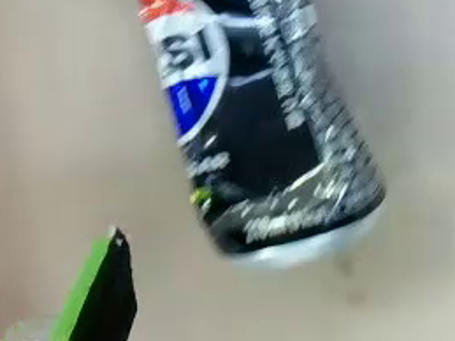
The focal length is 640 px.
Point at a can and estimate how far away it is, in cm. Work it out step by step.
Position in the image: (241, 41)
Edge pixels: (158, 72), (317, 28)
Size in pixels = sqrt((317 - 158)^2 + (72 - 28)^2) = 165 px
Physical size: about 4.2 cm
Depth = focal length * physical size / size in pixels = 640 * 4.2 / 165 = 16.3 cm
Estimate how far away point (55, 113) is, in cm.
20.8
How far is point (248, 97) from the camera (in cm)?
15.7
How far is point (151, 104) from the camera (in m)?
0.205
